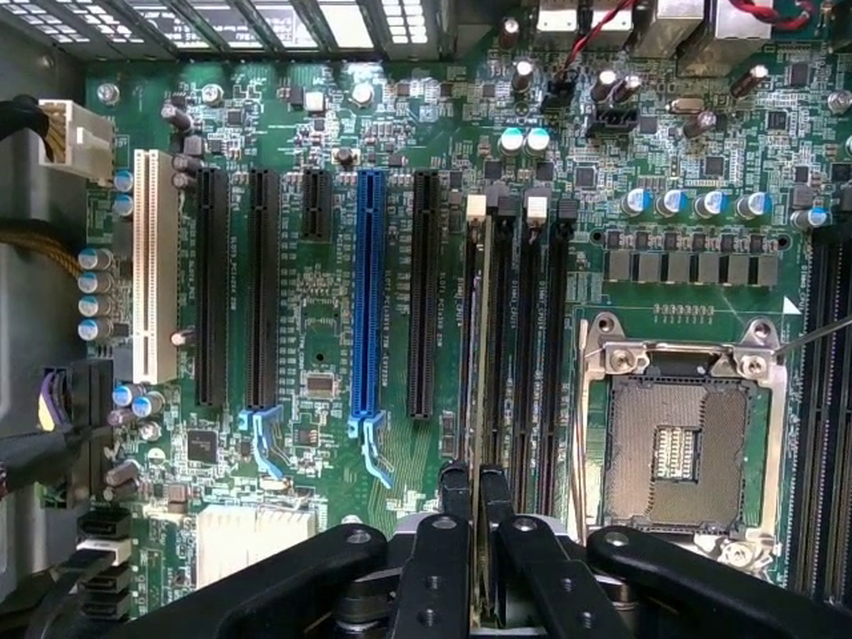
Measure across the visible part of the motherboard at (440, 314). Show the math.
Actual size ≈ 27.2 cm
Endpoints: (81, 332), (809, 296)
Size in the image = √((809 - 81)² + (332 - 296)²) = 729 px
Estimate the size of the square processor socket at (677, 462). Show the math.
Actual size ≈ 5.7 cm
Endpoints: (673, 530), (683, 379)
Size in the image = √((683 - 673)² + (530 - 379)²) = 151 px
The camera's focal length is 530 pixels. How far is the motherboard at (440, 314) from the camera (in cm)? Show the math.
Depth = focal length × actual size / size in the image = 530 × 27.2 / 729 = 19.8 cm
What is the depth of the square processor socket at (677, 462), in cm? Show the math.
Depth = focal length × actual size / size in the image = 530 × 5.7 / 151 = 20.0 cm
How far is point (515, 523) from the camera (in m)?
0.112
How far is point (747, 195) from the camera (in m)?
0.185
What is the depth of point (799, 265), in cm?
18.8
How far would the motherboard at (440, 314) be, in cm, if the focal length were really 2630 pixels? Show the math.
Depth = focal length × actual size / size in the image = 2630 × 27.2 / 729 = 98.1 cm
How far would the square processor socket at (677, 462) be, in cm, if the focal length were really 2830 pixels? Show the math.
Depth = focal length × actual size / size in the image = 2830 × 5.7 / 151 = 106.8 cm
